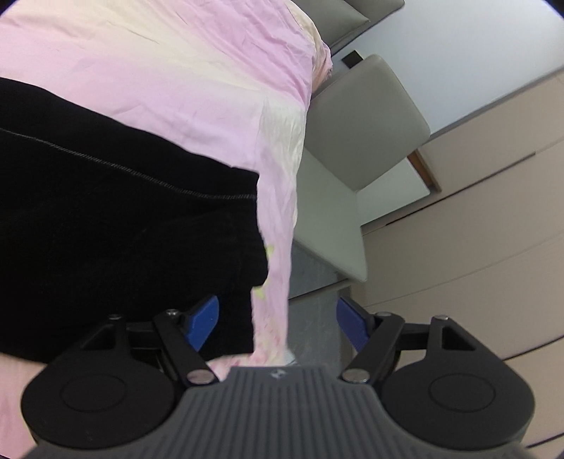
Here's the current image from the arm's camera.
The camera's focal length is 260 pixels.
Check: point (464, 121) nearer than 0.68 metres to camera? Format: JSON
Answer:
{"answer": false}
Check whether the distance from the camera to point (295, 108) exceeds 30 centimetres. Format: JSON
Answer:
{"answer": true}
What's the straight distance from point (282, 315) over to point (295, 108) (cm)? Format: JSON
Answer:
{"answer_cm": 39.4}
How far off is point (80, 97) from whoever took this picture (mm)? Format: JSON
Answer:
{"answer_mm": 174}
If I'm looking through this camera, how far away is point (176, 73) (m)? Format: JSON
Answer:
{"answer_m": 0.277}
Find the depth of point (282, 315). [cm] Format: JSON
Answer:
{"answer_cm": 34.0}
